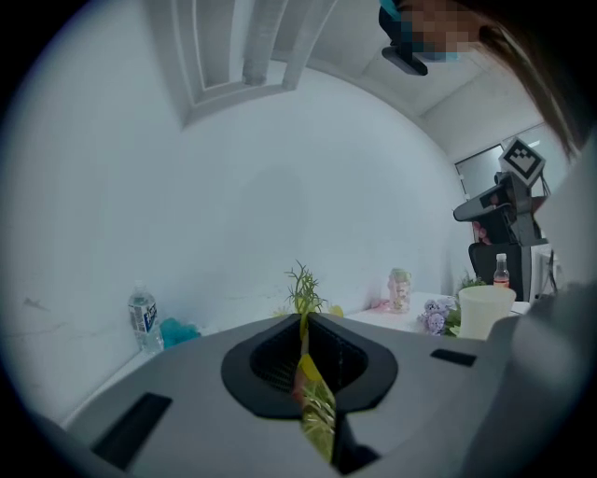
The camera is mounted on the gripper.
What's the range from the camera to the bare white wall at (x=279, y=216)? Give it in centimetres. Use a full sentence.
The bare white wall at (x=279, y=216) is at a depth of 49.3 cm.
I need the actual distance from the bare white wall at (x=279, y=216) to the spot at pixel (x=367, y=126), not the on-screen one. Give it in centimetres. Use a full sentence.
The 3D distance between the bare white wall at (x=279, y=216) and the spot at pixel (x=367, y=126) comes to 91.1 cm.
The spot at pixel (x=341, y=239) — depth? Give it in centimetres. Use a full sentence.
The spot at pixel (x=341, y=239) has a depth from the camera of 55.7 cm.
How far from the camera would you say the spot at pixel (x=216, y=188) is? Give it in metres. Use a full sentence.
Measured from the camera, the spot at pixel (x=216, y=188) is 0.437 m away.
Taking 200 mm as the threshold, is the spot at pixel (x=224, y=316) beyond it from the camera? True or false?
true
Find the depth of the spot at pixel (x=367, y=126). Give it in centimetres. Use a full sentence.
Relative to the camera, the spot at pixel (x=367, y=126) sits at a depth of 75.3 cm.
